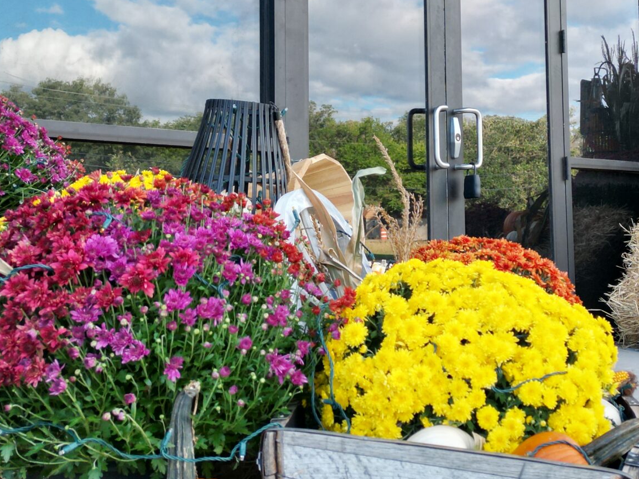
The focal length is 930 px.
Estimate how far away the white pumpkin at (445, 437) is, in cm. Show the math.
Edges: (409, 436), (476, 445)
True size ~ 11.1 cm
Size in pixels = sqrt((476 - 409)**2 + (445 - 436)**2) = 68 px
Distance from the camera = focal length * true size / size in pixels = 930 * 11.1 / 68 = 151.8 cm
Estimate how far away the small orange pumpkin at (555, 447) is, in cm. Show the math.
Edges: (513, 452), (589, 464)
True size ~ 12.4 cm
Size in pixels = sqrt((589 - 513)**2 + (464 - 452)**2) = 77 px
Distance from the camera = focal length * true size / size in pixels = 930 * 12.4 / 77 = 149.8 cm
